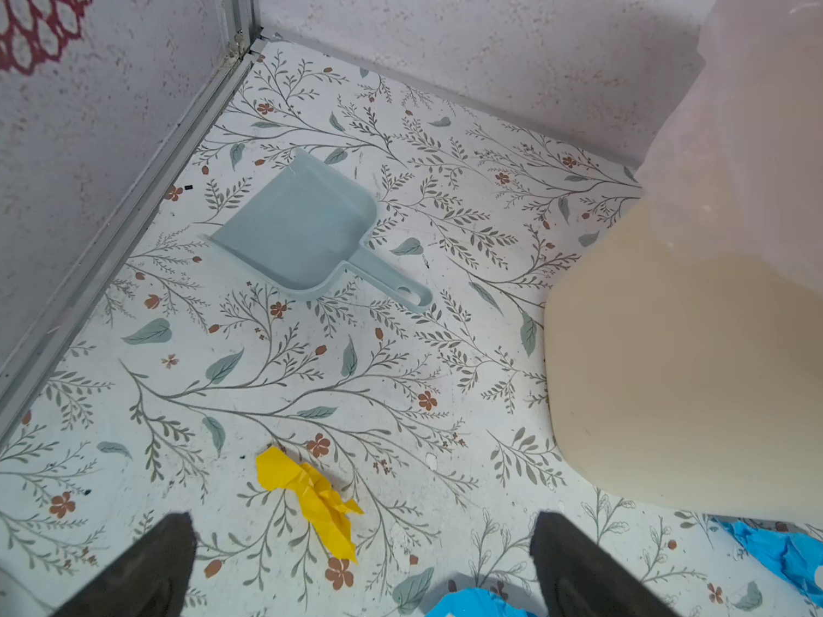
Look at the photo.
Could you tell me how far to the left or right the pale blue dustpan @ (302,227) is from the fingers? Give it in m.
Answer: Left 0.051 m.
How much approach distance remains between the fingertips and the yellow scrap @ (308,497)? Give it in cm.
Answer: 10.9 cm.
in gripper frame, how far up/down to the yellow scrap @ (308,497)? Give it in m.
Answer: Down 0.117 m.
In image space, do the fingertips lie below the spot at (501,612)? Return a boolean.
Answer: False.
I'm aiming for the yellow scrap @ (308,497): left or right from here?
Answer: Left.
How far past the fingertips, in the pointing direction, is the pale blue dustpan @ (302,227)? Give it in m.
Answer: 0.274 m.
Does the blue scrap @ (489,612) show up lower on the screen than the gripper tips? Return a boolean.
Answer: True.
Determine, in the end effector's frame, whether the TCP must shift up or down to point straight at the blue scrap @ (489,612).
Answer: Down.
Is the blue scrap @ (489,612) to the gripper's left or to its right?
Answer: Right.
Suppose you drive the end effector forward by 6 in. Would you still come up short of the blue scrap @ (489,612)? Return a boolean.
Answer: False
